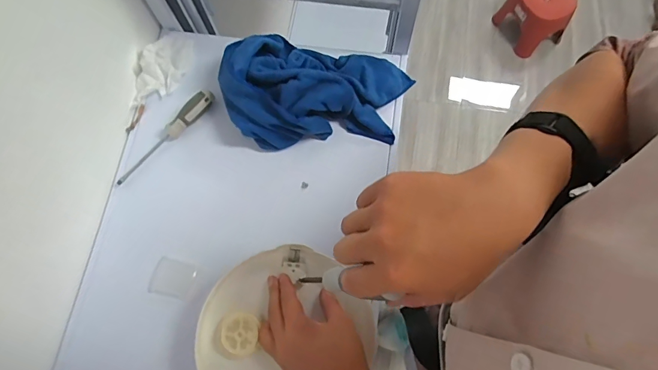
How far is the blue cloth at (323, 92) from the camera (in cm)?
57.4
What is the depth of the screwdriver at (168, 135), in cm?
59.4
